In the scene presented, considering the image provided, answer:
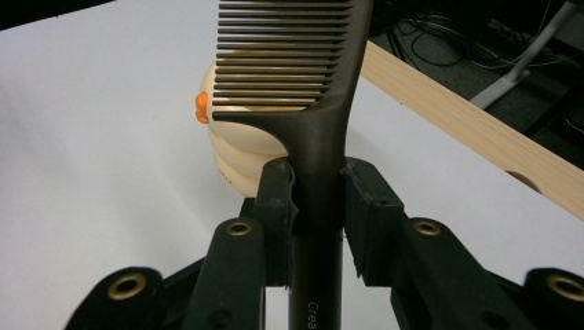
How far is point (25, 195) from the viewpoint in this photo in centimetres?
25.2

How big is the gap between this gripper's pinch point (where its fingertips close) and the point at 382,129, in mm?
225

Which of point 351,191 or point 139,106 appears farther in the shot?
point 139,106

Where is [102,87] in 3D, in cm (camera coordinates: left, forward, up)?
(21.2, 33.4, 8.7)

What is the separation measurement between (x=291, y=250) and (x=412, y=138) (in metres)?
0.269

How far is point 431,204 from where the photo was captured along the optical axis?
26.5 centimetres

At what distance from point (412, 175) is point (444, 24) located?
171.2 centimetres

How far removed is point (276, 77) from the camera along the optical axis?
3.66 inches

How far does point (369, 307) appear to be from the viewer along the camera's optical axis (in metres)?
0.214

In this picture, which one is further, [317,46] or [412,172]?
[412,172]

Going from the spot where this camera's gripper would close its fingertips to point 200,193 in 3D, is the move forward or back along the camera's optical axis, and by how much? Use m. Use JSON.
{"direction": "forward", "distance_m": 0.150}

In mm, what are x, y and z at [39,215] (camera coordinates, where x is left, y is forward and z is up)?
(207, 243, -42)

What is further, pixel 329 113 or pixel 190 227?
pixel 190 227

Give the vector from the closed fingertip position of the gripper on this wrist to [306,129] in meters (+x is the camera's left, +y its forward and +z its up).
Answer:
(0.004, -0.021, 0.017)

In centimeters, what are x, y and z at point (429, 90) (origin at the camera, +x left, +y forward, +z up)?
(-17.9, 38.9, 9.7)

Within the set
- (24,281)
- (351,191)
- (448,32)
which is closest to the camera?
(351,191)

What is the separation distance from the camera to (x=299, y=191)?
93 millimetres

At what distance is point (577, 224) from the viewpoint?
0.259 m

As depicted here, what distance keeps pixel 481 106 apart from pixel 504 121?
122 mm

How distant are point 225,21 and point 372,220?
7.3 centimetres

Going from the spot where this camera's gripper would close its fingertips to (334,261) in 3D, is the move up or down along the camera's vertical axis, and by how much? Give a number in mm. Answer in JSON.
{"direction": "down", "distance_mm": 24}

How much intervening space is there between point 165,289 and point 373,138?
27.5 cm

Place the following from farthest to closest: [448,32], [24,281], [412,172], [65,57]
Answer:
[448,32] > [65,57] > [412,172] > [24,281]

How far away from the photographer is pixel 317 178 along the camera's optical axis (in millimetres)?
92

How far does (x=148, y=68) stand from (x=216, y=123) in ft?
0.723

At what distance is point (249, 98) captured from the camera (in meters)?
0.094

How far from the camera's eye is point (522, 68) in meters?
1.288
